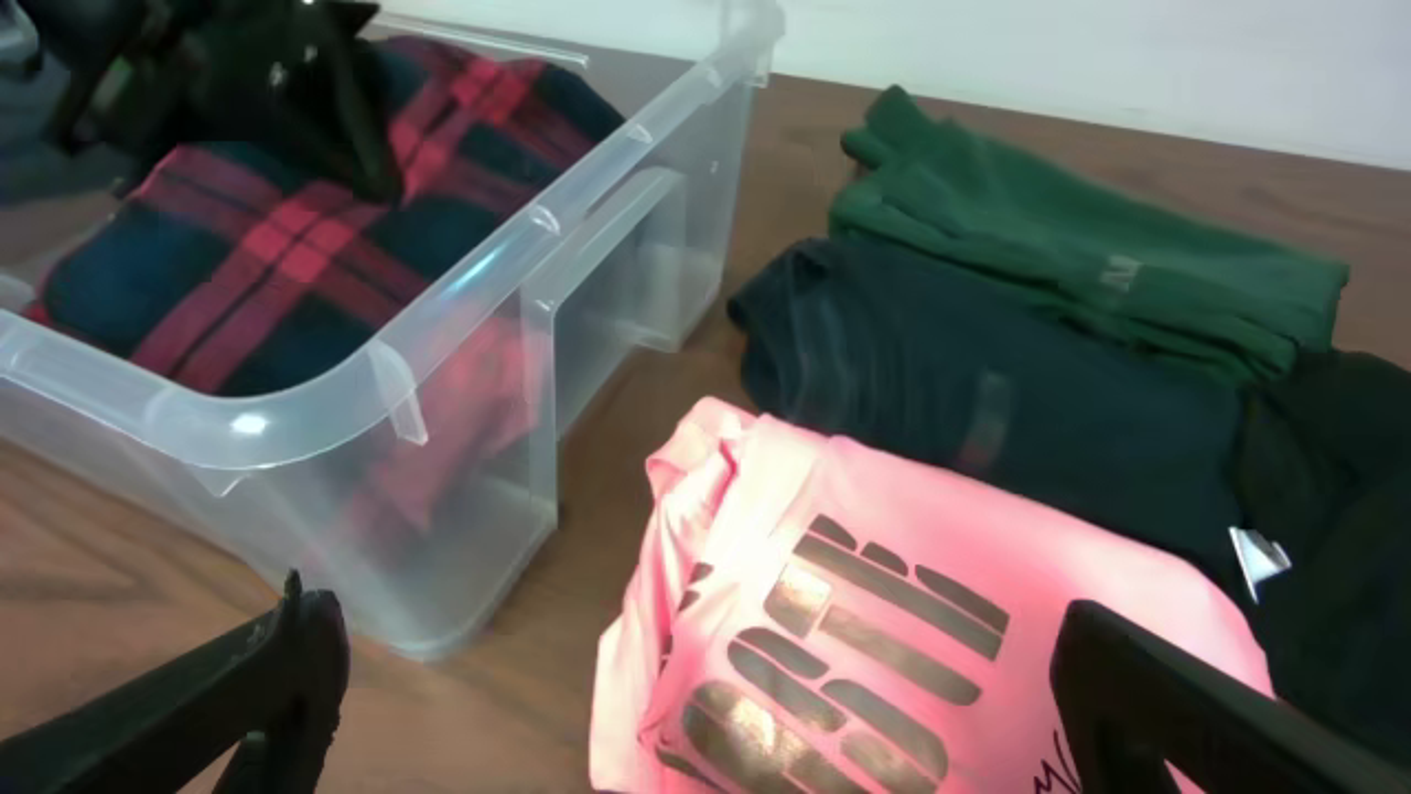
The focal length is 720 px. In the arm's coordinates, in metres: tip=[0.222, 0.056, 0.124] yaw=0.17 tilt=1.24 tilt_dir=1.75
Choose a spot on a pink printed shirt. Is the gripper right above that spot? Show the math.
Pink printed shirt: pixel (927, 640)
Going straight down, the gripper lands: below the picture
Error right in the picture: about 0.062 m
Error up in the picture: about 0.054 m
Picture right, in the arm's axes = (cos(yaw), sin(yaw)) = (cos(0.17), sin(0.17)) = (0.986, 0.169)
Picture up, in the arm's axes = (-sin(yaw), cos(yaw)) = (-0.169, 0.986)
Move = error right * picture right + error up * picture up = 0.062 * (0.986, 0.169) + 0.054 * (-0.169, 0.986) = (0.052, 0.064) m
Goal = tip + move = (0.222, 0.056) + (0.052, 0.064) = (0.274, 0.120) m
Distance to move = sqrt(0.052^2 + 0.064^2) = 0.082 m
Lined up (within 0.02 m)? 0.082 >= 0.02, so no
